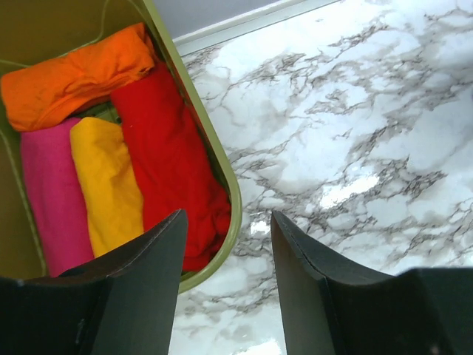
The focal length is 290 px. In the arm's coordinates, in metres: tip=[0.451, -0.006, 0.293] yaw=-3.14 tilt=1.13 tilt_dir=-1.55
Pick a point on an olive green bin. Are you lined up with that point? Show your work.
Olive green bin: pixel (40, 29)
Where the gripper would land if lowered vertically: (237, 233)
Offset right in the image ≈ -0.254 m
Offset up in the image ≈ 0.259 m
Image right, in the arm's axes = (cos(yaw), sin(yaw)) = (cos(-3.14), sin(-3.14)) = (-1.000, -0.002)
Image up, in the arm's axes = (-sin(yaw), cos(yaw)) = (0.002, -1.000)
Move = offset right × image right + offset up × image up = -0.254 × (-1.000, -0.002) + 0.259 × (0.002, -1.000) = (0.255, -0.258) m
New position = tip + move = (0.451, -0.006) + (0.255, -0.258) = (0.706, -0.264) m
Length of the move = √(0.255² + (-0.258)²) = 0.363 m
Lined up (within 0.02 m)? 0.363 ≥ 0.02, so no
